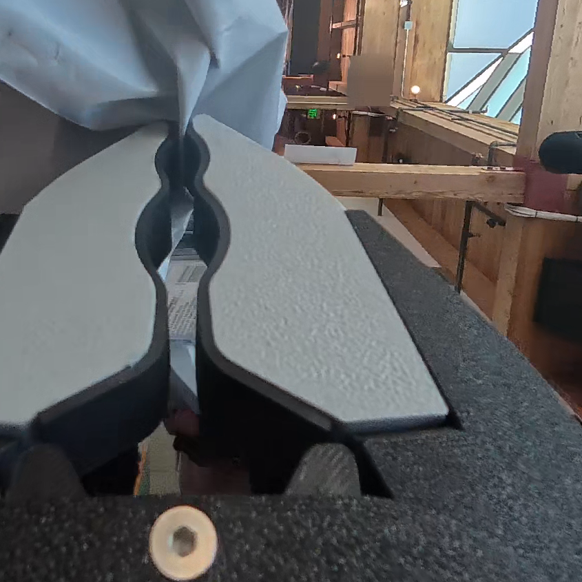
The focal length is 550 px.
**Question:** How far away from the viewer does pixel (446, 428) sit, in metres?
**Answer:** ~0.07 metres

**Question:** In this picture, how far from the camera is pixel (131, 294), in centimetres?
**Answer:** ~8 centimetres

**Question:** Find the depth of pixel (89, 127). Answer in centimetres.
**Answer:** ~11 centimetres

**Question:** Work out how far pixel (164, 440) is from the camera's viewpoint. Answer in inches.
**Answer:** ~114 inches

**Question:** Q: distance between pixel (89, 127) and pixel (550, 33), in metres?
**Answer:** ~3.67 metres

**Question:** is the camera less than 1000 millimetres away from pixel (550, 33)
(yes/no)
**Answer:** no

